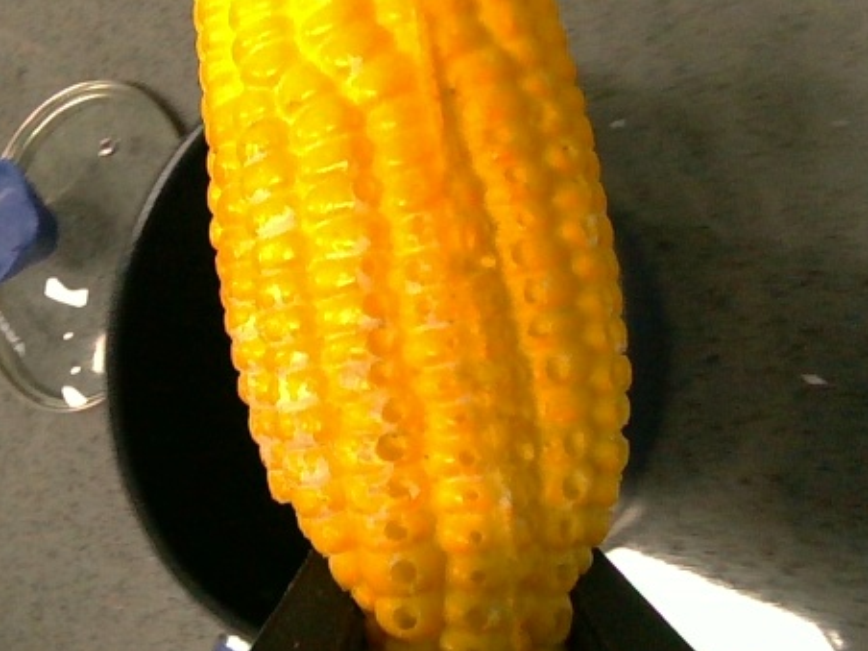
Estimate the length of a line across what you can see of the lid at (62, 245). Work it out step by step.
Physical span ≈ 17.0 cm
Endpoints: (20, 390), (110, 84)
Span in pixels = √((110 − 20)² + (390 − 84)²) = 319 px
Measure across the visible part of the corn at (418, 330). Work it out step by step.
Physical span ≈ 4.3 cm
Endpoints: (232, 351), (622, 308)
Span in pixels = √((622 − 232)² + (351 − 308)²) = 392 px
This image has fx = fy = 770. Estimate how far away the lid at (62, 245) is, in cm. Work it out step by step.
Depth = focal length × physical span / span in pixels = 770 × 17.0 / 319 = 41.0 cm
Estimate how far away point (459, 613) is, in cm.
7.2
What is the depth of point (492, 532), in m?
0.072
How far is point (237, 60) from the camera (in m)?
0.083
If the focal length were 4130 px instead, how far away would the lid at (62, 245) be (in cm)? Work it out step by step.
Depth = focal length × physical span / span in pixels = 4130 × 17.0 / 319 = 220.1 cm
